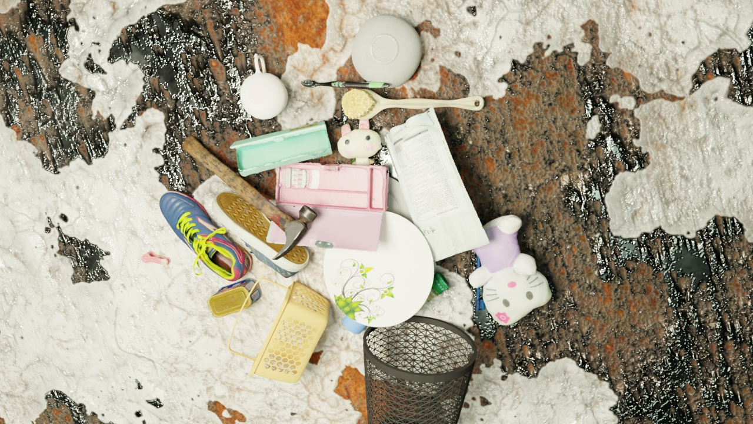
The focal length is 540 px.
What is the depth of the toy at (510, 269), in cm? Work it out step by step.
Opposite edges: (484, 225), (523, 317)
Real size ≈ 19.4 cm
Apparent size = √((523 - 484)² + (317 - 225)²) = 100 px
Depth = focal length × real size / apparent size = 540 × 19.4 / 100 = 104.8 cm
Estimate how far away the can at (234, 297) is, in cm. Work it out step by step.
Opposite edges: (209, 306), (260, 287)
Real size ≈ 11.7 cm
Apparent size = √((260 - 209)² + (306 - 287)²) = 54 px
Depth = focal length × real size / apparent size = 540 × 11.7 / 54 = 117.0 cm
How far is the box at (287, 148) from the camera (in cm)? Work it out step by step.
Opposite edges: (236, 159), (328, 136)
Real size ≈ 18.2 cm
Apparent size = √((328 - 236)² + (159 - 136)²) = 95 px
Depth = focal length × real size / apparent size = 540 × 18.2 / 95 = 103.5 cm
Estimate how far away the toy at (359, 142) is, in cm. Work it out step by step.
Opposite edges: (359, 119), (359, 165)
Real size ≈ 8.9 cm
Apparent size = 165 - 119 = 46 px
Depth = focal length × real size / apparent size = 540 × 8.9 / 46 = 104.5 cm
